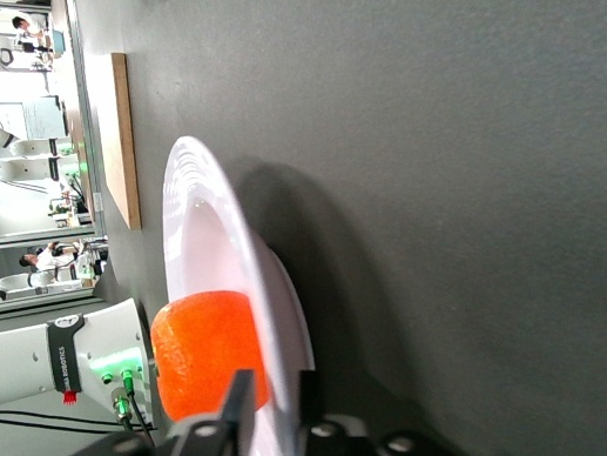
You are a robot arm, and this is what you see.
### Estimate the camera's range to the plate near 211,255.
The plate near 211,255 sits about 26.5 cm away.

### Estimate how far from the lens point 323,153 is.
Point 323,153 sits about 17.3 cm away.

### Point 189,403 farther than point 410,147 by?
The gap is 5.4 cm.

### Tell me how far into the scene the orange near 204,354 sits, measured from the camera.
Its depth is about 18.8 cm.

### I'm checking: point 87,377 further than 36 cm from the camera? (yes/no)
yes

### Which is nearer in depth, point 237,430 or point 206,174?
Point 237,430 is the nearer one.

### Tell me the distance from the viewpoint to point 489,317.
Its depth is about 11.3 cm.

